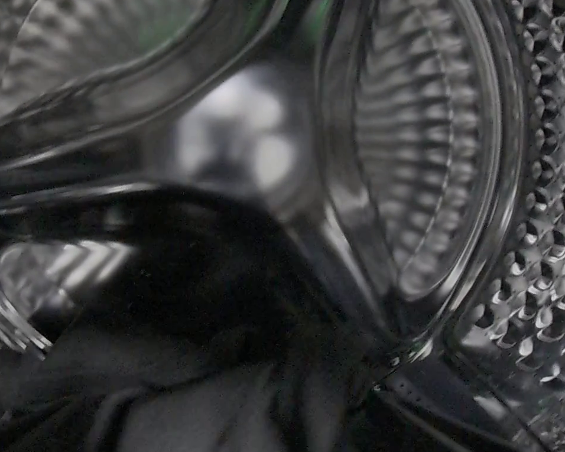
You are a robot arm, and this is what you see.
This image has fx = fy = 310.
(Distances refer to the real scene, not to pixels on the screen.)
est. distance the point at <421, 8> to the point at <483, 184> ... 15.4 cm
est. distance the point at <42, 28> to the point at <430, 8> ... 28.4 cm
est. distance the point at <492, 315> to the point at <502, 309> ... 1.0 cm
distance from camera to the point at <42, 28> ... 13.6 cm
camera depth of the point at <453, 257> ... 26.5 cm
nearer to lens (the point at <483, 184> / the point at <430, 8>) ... The point at <430, 8>
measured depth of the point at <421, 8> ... 21.1 cm
